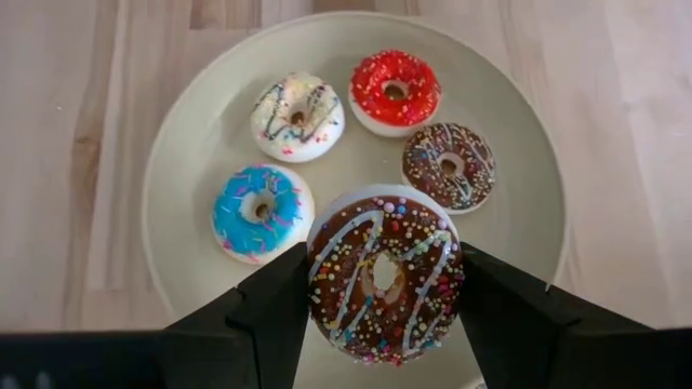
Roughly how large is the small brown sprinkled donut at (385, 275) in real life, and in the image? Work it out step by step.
Real span ≈ 4.6 cm
Edges: (383, 184), (388, 361)
Span in the image = √((388 − 383)² + (361 − 184)²) = 177 px
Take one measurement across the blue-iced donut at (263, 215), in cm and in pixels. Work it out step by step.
Real span ≈ 4.8 cm
Edges: (218, 238), (306, 184)
Span in the image = √((306 − 218)² + (238 − 184)²) = 103 px
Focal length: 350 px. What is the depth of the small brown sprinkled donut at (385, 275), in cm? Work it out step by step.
Depth = focal length × real span / span in the image = 350 × 4.6 / 177 = 9.1 cm
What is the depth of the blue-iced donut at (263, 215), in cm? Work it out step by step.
Depth = focal length × real span / span in the image = 350 × 4.8 / 103 = 16.3 cm
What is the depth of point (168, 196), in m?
0.166
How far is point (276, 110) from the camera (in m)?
0.180
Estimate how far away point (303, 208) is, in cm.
16.8
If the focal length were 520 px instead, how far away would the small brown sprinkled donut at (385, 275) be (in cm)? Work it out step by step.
Depth = focal length × real span / span in the image = 520 × 4.6 / 177 = 13.5 cm
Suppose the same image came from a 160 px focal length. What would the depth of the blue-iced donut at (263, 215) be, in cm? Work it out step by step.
Depth = focal length × real span / span in the image = 160 × 4.8 / 103 = 7.5 cm
